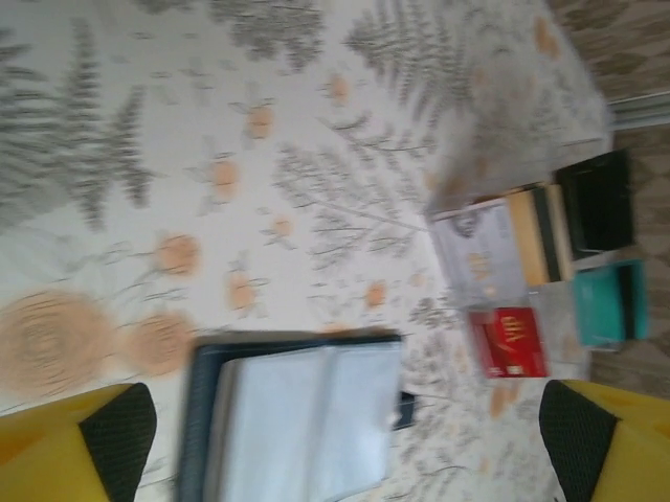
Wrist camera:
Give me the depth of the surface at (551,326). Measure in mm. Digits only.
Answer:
529
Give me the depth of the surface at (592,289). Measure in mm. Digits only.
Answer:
350
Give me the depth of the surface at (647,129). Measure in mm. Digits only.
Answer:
718
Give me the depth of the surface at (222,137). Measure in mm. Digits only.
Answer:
192
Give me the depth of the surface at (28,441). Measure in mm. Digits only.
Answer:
69
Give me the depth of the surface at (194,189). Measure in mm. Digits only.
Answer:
184
